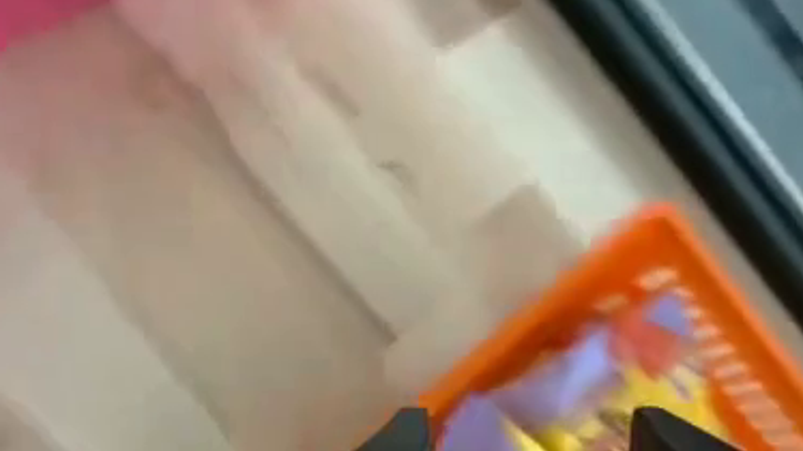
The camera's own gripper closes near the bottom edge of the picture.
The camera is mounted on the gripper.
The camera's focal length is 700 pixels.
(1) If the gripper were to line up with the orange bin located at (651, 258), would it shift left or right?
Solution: Hmm, right.
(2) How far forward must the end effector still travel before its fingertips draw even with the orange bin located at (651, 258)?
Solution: 3.9 inches more.
